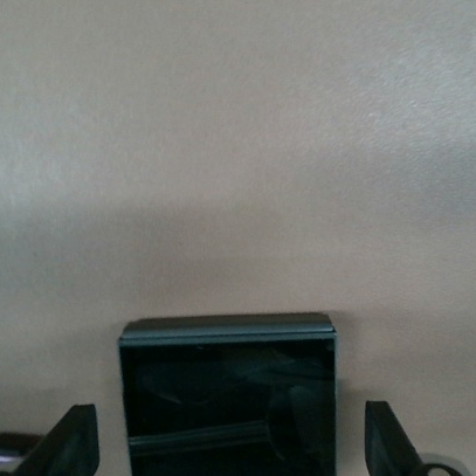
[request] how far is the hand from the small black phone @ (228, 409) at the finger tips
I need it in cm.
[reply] about 1.5 centimeters
